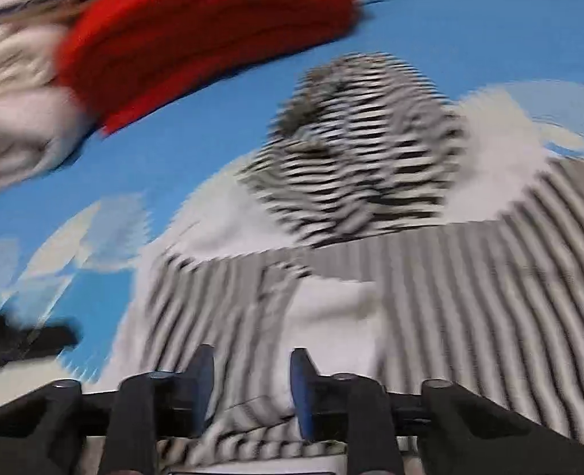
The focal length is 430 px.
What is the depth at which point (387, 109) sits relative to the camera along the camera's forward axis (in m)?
0.459

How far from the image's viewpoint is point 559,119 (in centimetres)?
39.3

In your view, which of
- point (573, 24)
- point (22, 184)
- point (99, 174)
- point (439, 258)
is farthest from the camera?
point (22, 184)

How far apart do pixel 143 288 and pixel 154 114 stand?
0.502 meters

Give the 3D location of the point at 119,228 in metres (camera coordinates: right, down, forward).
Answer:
(-0.236, -0.014, 0.560)

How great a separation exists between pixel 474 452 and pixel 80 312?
0.498m

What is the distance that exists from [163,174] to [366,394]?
1.901ft

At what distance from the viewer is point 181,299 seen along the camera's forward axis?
1.312 ft

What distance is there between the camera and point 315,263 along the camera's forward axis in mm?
371

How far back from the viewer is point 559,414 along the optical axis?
21.2 centimetres

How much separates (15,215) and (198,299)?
0.634 m

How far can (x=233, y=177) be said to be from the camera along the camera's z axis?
53.5 cm

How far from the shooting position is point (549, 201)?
329 mm

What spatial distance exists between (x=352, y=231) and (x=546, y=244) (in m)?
0.170

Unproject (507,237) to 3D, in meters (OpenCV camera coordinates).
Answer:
(0.174, -0.001, 0.317)

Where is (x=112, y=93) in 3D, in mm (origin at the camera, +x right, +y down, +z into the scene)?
(-357, -297, 787)

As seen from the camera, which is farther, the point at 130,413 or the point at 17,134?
the point at 17,134

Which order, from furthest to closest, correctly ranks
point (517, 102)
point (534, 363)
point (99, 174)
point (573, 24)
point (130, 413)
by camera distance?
point (99, 174) → point (573, 24) → point (517, 102) → point (534, 363) → point (130, 413)

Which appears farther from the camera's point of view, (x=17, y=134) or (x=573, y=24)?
(x=17, y=134)

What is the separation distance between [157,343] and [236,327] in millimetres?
82

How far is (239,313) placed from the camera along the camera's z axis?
365 mm

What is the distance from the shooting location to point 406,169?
39.9 centimetres

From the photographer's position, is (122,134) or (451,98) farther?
(122,134)
